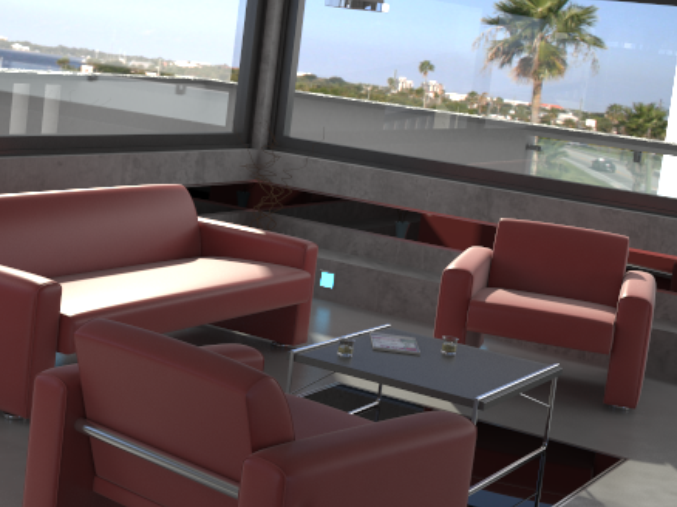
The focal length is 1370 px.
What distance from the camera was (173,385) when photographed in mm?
4289

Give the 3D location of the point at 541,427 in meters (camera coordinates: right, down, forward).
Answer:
(1.06, 0.91, 7.36)

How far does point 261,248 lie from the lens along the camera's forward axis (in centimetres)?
831

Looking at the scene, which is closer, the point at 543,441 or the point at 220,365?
the point at 220,365

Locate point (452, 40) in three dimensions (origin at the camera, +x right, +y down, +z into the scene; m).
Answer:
(0.82, -1.54, 10.00)

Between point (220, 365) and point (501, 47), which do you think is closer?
point (220, 365)

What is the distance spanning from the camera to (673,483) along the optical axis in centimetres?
669

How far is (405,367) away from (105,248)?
208cm

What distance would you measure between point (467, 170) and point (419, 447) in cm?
563

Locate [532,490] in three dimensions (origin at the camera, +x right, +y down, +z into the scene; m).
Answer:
(0.86, 1.06, 6.28)

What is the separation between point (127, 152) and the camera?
9.26 metres

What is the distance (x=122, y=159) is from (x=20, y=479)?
3936 millimetres

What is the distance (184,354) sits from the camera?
4.29m

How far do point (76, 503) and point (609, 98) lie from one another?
19.1ft

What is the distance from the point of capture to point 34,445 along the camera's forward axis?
4.69 m

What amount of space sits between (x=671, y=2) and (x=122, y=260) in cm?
406

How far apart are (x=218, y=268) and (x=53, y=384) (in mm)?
3268

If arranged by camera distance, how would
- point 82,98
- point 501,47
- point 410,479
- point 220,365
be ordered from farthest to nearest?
point 501,47, point 82,98, point 410,479, point 220,365

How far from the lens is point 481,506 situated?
5972mm

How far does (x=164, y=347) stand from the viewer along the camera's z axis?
4.34 metres

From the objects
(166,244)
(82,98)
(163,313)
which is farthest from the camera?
(82,98)

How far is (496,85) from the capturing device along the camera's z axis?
9.87m

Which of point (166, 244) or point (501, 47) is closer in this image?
point (166, 244)
